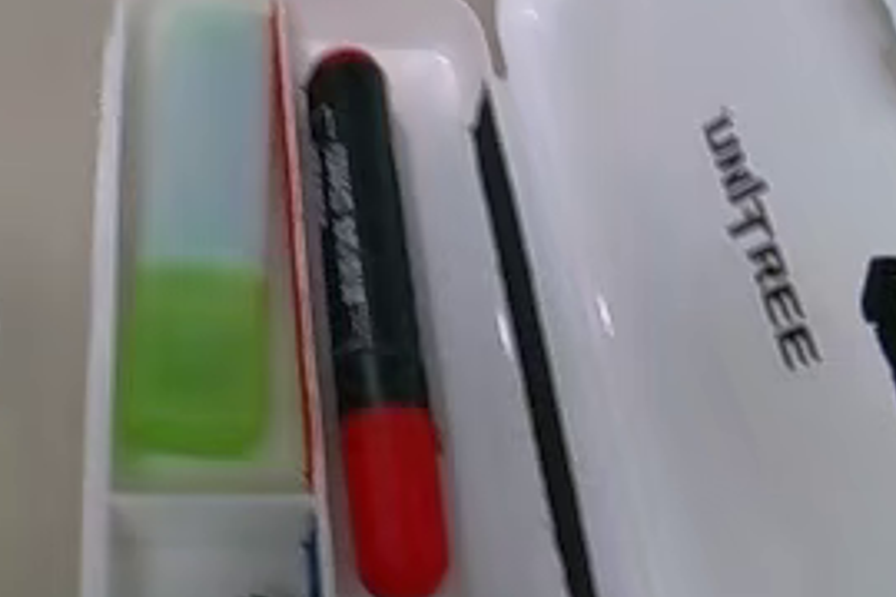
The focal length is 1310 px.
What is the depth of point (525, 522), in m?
0.247
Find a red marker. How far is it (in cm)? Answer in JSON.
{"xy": [383, 386], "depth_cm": 25.2}
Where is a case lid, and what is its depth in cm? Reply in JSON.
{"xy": [741, 114], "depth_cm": 23.3}
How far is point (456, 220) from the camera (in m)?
0.296
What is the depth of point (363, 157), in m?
0.287
